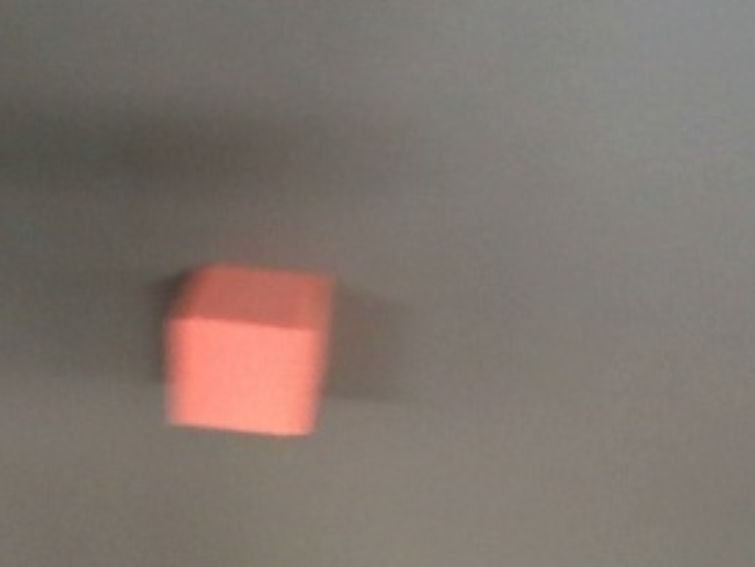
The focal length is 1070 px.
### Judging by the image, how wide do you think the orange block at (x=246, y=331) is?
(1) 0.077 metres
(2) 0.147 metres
1

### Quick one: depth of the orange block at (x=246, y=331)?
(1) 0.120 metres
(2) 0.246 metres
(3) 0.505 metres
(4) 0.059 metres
3

